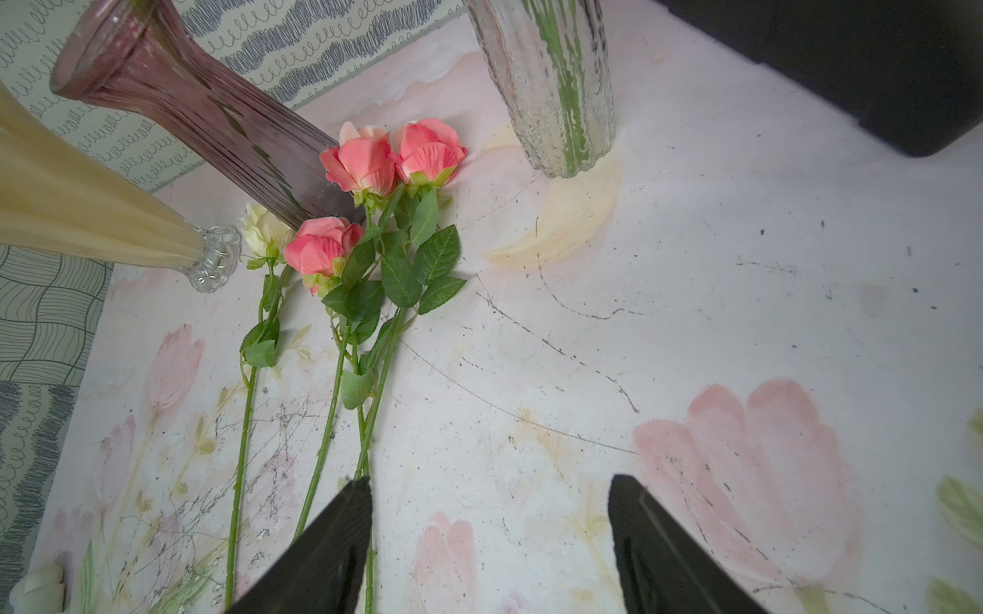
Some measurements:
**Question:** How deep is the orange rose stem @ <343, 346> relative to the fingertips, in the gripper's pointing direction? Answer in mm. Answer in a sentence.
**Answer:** For the fingertips to be even with the orange rose stem @ <343, 346>, the arm must advance 208 mm.

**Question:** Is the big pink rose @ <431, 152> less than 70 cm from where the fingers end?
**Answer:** Yep.

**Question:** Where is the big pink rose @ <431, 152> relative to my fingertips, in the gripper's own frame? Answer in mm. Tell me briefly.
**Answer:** It's 54 mm left, 60 mm up and 283 mm forward.

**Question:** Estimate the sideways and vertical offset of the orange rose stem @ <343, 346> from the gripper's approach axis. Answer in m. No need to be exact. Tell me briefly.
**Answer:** Go 0.14 m left and 0.09 m down.

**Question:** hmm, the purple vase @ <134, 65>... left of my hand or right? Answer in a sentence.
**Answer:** Relative to the end effector, the purple vase @ <134, 65> falls on the left.

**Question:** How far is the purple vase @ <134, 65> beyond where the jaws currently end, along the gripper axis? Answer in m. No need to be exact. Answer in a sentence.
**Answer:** Measured along the approach axis, the fingertips are short of the purple vase @ <134, 65> by 0.19 m.

